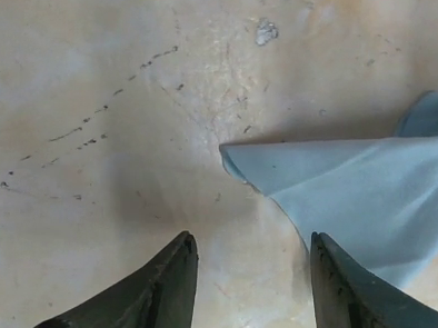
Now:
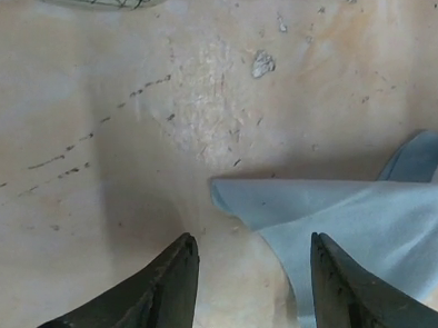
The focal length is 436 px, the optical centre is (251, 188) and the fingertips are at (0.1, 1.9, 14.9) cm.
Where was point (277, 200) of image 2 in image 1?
[287, 163]
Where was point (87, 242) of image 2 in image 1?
[108, 211]
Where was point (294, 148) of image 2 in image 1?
[301, 114]
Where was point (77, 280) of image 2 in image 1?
[101, 247]
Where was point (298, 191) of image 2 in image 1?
[308, 153]
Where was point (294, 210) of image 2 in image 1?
[304, 172]
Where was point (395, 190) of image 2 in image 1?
[402, 145]
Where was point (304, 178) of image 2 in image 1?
[313, 140]
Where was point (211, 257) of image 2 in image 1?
[227, 224]
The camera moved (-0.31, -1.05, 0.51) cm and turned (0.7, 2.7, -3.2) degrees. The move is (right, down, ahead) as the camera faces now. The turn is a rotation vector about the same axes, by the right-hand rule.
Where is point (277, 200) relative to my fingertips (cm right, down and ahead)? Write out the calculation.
Match in image 1: (287, 163)
Lens distortion: small
Corrected for the turn = (287, 163) rotated by (-0.7, -2.7, 3.2) degrees = (268, 170)
Shift in y = 170 - 200 = -30 px
Pixels from centre = 170 - 188 = -18 px
Depth = (focal length * move down - pixels from centre * move ahead) / shift = (436 * (-1.05) - (-18) * 0.51) / (-30) = (-457.8 - (-9.18)) / (-30) = -448.62 / (-30) = 15.0 cm
Right of the camera = (x - centre x) * depth / focal length = (277 - 251) * 15.0 / 436 = 0.9 cm
Down from the camera = (y - centre y) * depth / focal length = (200 - 188) * 15.0 / 436 = 0.4 cm
From the fingertips = (right, down, depth) - fingertips = (0.9, 0.4, 15.0) - (0.1, 1.9, 14.9) = (0.8, -1.5, 0.1) cm
Between the fingers? maybe
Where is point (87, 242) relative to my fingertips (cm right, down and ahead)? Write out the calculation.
Match in image 1: (108, 211)
Lens distortion: small
Corrected for the turn = (108, 211) rotated by (-0.7, -2.7, 3.2) degrees = (84, 208)
Shift in y = 208 - 242 = -34 px
Pixels from centre = 208 - 188 = 20 px
Depth = (focal length * move down - pixels from centre * move ahead) / shift = (436 * (-1.05) - 20 * 0.51) / (-34) = (-457.8 - 10.2) / (-34) = -468 / (-34) = 13.8 cm
Right of the camera = (x - centre x) * depth / focal length = (87 - 251) * 13.8 / 436 = -5.2 cm
Down from the camera = (y - centre y) * depth / focal length = (242 - 188) * 13.8 / 436 = 1.7 cm
From the fingertips = (right, down, depth) - fingertips = (-5.2, 1.7, 13.8) - (0.1, 1.9, 14.9) = (-5.3, -0.2, -1.1) cm
Between the fingers? no
